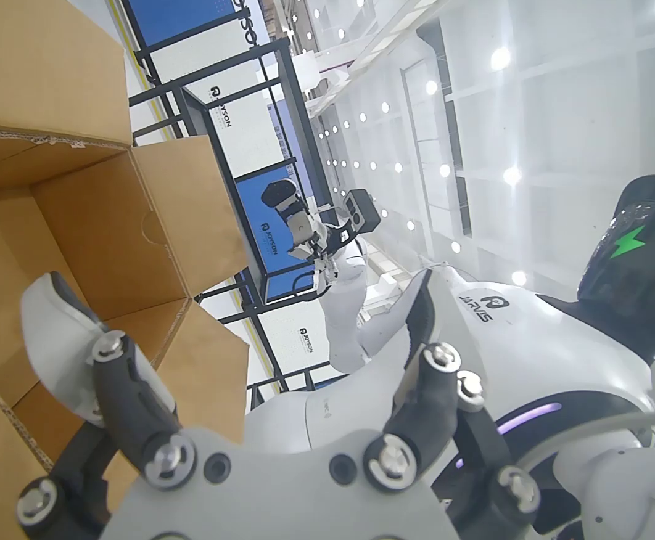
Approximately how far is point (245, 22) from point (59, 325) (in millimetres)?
3273

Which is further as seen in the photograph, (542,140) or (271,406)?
(542,140)

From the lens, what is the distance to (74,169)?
34.1 cm

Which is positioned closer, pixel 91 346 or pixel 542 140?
pixel 91 346

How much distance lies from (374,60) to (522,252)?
453.1 centimetres

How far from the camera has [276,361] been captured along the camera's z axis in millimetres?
3431

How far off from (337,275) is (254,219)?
8.770 ft

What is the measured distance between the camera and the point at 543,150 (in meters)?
4.437

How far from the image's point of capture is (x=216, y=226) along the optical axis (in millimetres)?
461

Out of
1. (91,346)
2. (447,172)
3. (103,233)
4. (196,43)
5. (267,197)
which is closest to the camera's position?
(91,346)

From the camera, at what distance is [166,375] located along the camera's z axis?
277 millimetres

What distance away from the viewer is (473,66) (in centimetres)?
465.6

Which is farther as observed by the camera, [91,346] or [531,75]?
[531,75]

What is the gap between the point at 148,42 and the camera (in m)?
2.388

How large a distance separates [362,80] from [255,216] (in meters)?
5.127

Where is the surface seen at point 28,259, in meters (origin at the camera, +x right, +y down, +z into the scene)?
(-0.369, -0.012, 0.304)

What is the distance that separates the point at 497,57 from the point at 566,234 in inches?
109.03

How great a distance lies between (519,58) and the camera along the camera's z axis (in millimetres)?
4164

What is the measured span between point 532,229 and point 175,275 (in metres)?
5.783

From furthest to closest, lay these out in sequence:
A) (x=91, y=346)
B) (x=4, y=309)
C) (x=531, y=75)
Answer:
(x=531, y=75) > (x=4, y=309) > (x=91, y=346)

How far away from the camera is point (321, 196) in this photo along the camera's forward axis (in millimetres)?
1006

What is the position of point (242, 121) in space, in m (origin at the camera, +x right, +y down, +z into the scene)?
(-0.818, -1.454, 2.741)

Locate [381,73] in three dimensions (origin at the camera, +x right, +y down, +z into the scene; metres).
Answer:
(1.114, -4.001, 5.970)
